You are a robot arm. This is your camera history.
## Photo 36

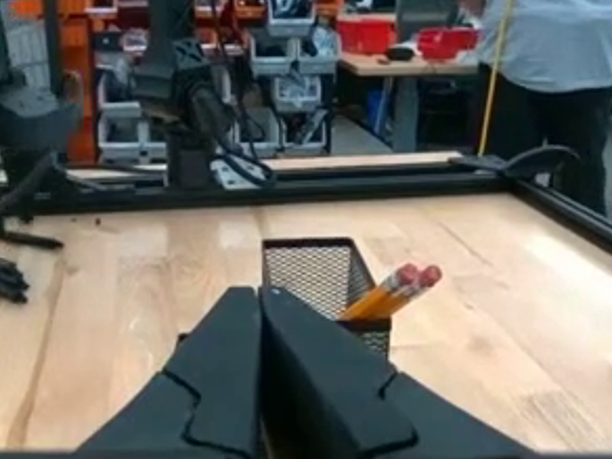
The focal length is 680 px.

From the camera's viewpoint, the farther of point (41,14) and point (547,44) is point (41,14).
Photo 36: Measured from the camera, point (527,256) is twenty-five inches away.
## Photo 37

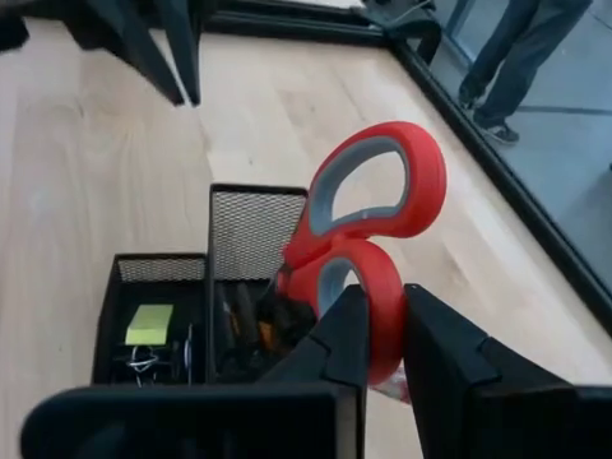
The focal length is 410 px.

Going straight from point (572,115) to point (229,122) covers one hundred fourteen inches.
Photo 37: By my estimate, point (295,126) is seventeen inches from the camera.
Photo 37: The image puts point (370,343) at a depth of three inches.
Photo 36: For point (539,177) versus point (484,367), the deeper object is point (539,177).
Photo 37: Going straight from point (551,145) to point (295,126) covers ninety-two inches.
